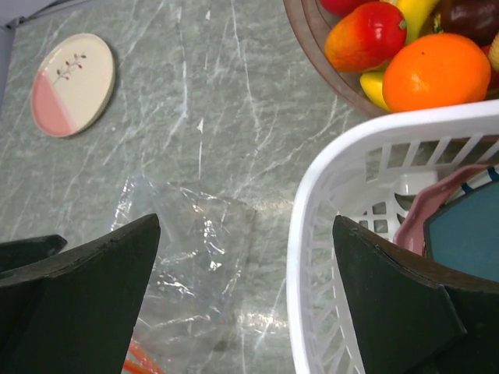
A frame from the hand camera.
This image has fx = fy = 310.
<question>The banana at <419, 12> would end up on which side, left or right, if the picture were turned through 360°?</question>
<answer>right</answer>
<question>If this image loads line by line from the top down, which of the orange at <442, 69> or the banana appears on screen first?</question>
<answer>the banana</answer>
<question>Would the banana survive a crop that discards everything to the right of the gripper?</question>
<answer>no</answer>
<question>In a top-to-bottom list of what's in the photo, would the banana be placed after the orange at <442, 69>?</question>
<answer>no</answer>
